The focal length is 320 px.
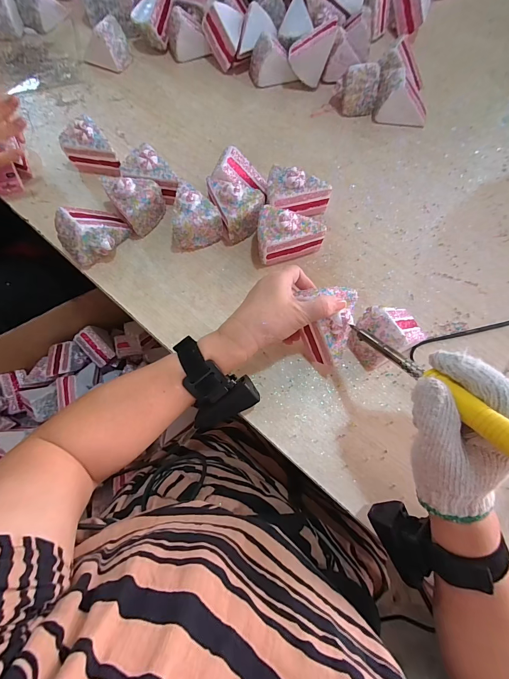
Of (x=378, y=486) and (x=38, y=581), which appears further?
(x=378, y=486)

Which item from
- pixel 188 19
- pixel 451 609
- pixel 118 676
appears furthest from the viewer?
pixel 188 19

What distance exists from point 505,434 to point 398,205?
393 mm

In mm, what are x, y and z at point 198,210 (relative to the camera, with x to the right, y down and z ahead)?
(-73, -169, 417)

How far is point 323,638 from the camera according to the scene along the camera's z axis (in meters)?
0.208

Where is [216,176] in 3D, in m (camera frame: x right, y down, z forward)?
(-0.053, -0.227, 0.446)

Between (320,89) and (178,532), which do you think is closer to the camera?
(178,532)

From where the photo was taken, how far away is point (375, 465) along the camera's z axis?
0.356 m

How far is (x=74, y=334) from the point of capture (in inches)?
27.60

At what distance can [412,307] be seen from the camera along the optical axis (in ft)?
1.394

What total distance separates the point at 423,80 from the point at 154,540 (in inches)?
31.52

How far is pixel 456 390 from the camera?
230mm

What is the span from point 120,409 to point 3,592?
0.490 ft

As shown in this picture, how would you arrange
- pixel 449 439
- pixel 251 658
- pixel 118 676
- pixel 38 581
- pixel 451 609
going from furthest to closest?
pixel 451 609, pixel 449 439, pixel 251 658, pixel 38 581, pixel 118 676

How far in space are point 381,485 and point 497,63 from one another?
2.547 ft

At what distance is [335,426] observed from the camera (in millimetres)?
373

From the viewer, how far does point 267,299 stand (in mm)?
320

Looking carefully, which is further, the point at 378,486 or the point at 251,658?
the point at 378,486

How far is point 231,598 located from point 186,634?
0.141 ft

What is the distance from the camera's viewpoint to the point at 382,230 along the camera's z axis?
18.44 inches

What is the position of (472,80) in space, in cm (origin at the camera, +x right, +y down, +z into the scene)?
(39.6, -47.0, 57.9)

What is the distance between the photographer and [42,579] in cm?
15.9

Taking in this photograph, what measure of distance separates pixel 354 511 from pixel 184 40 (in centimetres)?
79.8
